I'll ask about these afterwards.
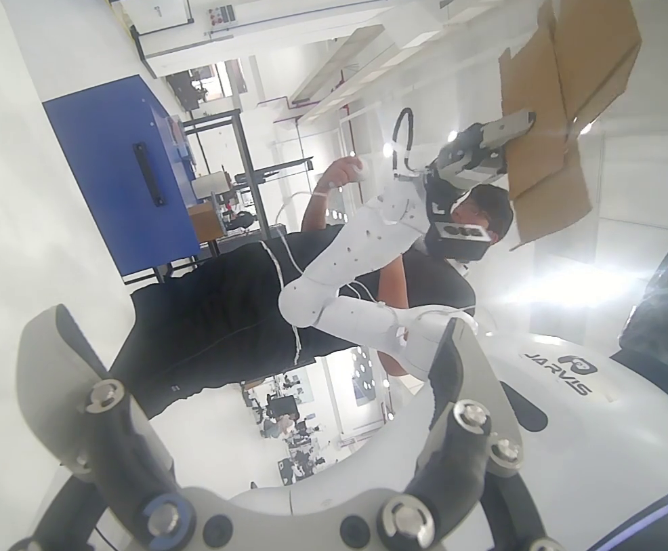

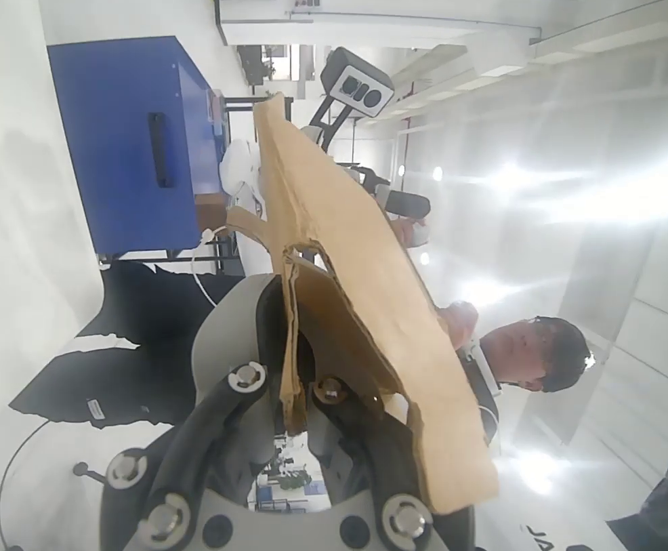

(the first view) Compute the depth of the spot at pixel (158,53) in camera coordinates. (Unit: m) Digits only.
5.32
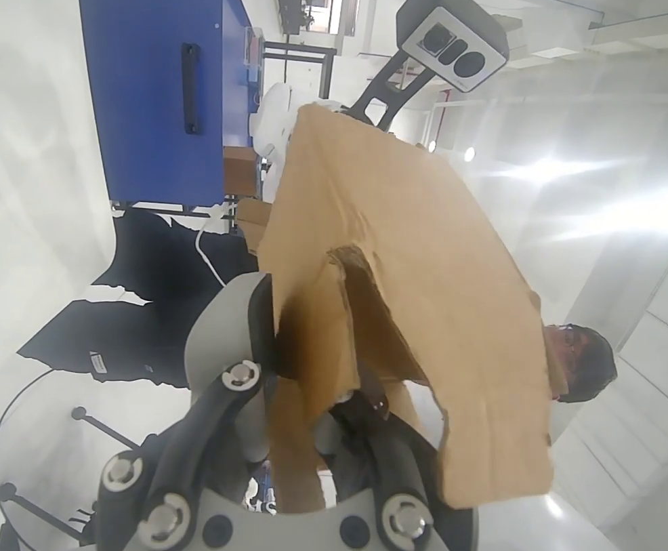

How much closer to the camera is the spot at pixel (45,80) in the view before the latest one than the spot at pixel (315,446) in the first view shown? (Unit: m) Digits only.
5.88
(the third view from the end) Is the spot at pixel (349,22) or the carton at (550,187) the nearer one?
carton at (550,187)
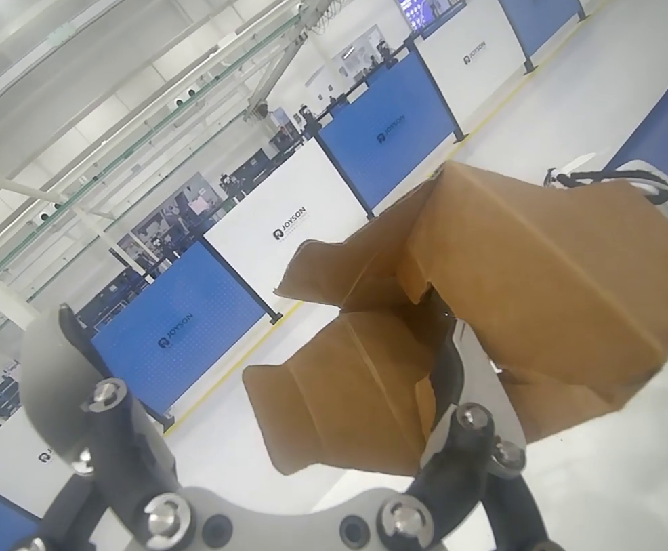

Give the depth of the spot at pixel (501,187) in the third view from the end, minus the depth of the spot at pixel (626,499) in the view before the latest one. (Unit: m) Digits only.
2.51
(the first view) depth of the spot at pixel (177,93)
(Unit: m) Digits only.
6.46
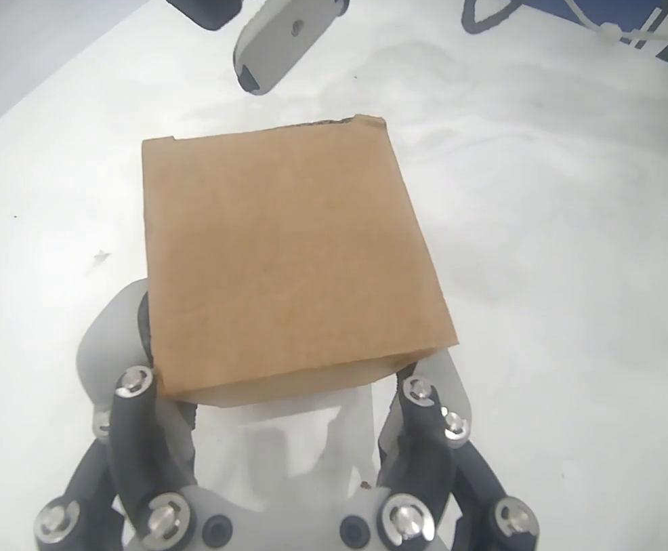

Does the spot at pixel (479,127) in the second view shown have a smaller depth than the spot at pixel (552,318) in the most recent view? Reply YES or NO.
NO.
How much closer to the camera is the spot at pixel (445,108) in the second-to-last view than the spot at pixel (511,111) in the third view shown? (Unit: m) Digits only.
2.21
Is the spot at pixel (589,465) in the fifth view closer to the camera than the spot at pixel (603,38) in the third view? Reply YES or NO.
YES.
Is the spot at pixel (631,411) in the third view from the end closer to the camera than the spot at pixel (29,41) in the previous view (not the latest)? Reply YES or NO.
NO.
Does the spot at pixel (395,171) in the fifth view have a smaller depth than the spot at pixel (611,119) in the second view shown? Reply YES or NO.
YES.
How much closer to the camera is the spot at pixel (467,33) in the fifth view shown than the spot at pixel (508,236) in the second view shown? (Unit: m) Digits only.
5.21
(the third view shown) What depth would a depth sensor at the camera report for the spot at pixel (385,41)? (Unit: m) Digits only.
6.50
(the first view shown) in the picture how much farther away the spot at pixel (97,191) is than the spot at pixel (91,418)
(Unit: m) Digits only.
0.60
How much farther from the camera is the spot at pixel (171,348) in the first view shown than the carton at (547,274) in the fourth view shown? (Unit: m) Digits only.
0.68
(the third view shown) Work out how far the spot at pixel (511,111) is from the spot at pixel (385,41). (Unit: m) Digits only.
2.65
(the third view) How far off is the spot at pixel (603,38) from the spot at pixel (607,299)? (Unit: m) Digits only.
3.21
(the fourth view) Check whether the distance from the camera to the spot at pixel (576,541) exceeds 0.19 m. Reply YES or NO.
YES.
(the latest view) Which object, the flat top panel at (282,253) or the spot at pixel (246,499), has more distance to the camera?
spot at pixel (246,499)
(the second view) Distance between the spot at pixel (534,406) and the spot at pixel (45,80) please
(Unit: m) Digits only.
6.05
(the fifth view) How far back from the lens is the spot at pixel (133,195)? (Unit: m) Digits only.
0.22
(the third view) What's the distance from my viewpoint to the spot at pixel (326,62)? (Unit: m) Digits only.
1.54
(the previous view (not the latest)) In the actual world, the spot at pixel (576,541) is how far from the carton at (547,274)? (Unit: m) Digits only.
0.48
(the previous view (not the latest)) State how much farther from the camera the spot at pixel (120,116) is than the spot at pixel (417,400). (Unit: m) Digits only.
4.25
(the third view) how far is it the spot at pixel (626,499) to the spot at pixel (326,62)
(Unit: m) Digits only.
4.67
